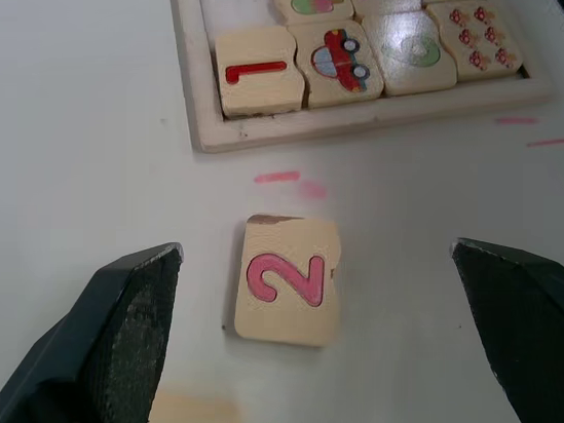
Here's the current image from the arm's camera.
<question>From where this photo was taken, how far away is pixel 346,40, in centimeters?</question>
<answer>14.7</answer>
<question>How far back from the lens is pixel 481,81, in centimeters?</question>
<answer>14.9</answer>
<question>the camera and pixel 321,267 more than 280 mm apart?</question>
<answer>Nope.</answer>
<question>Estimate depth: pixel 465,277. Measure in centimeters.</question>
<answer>9.6</answer>
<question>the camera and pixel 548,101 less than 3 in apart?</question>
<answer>Nope.</answer>
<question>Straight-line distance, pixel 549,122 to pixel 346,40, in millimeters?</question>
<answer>79</answer>
